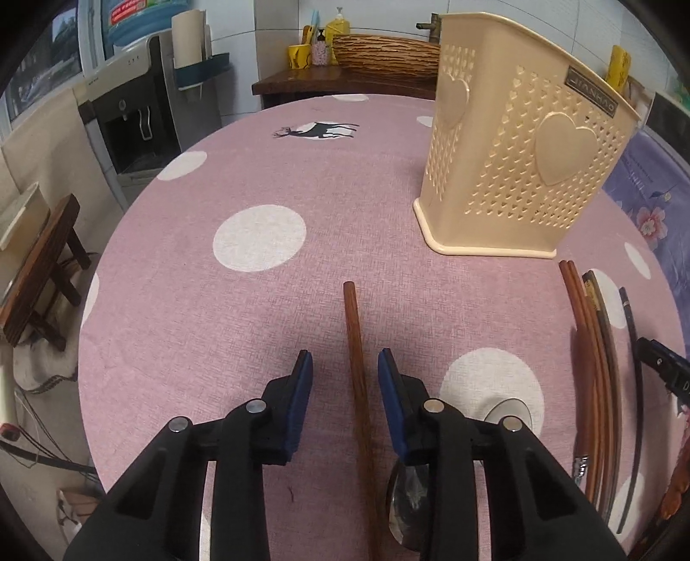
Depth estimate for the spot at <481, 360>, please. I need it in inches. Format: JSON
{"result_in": 5.2}
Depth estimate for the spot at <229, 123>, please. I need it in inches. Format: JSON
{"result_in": 28.5}
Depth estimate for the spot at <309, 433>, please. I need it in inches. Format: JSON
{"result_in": 4.3}
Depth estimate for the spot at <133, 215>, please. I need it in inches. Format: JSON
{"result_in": 7.9}
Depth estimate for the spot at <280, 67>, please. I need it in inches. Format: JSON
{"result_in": 26.2}
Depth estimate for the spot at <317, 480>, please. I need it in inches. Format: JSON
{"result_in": 3.8}
